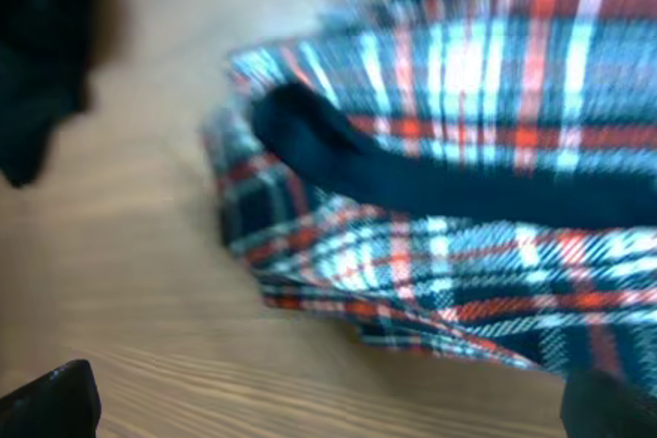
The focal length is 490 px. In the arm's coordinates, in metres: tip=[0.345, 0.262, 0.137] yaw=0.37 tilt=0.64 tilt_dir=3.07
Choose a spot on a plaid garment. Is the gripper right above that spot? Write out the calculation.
Plaid garment: at (650, 38)
Spot straight below the gripper: (463, 293)
Error right in the picture ~ 0.041 m
Error up in the picture ~ 0.073 m
Picture right, in the arm's axes = (cos(yaw), sin(yaw)) = (cos(0.37), sin(0.37)) = (0.932, 0.362)
Picture up, in the arm's axes = (-sin(yaw), cos(yaw)) = (-0.362, 0.932)
Move = error right * picture right + error up * picture up = 0.041 * (0.932, 0.362) + 0.073 * (-0.362, 0.932) = (0.012, 0.083) m
New position = tip + move = (0.345, 0.262) + (0.012, 0.083) = (0.357, 0.345) m
Length of the move = sqrt(0.012**2 + 0.083**2) = 0.084 m
Lined up (within 0.02 m)? 0.084 >= 0.02, so no
